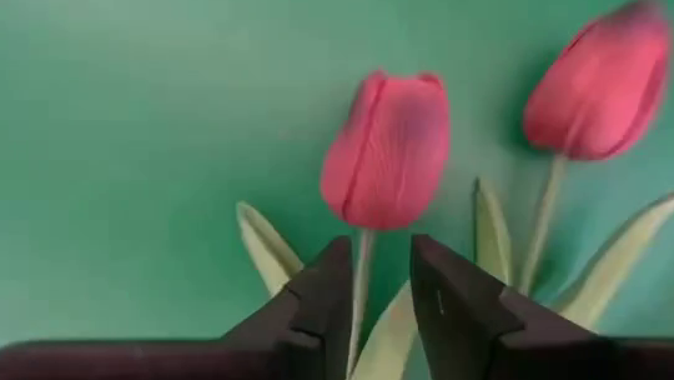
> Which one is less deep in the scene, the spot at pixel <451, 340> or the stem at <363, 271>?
the spot at pixel <451, 340>
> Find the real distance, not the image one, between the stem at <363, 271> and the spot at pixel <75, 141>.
approximately 10.2 cm
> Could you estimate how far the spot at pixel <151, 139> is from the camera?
approximately 13.3 cm
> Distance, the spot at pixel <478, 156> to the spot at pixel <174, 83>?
approximately 10.5 cm
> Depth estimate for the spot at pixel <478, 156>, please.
approximately 13.8 cm
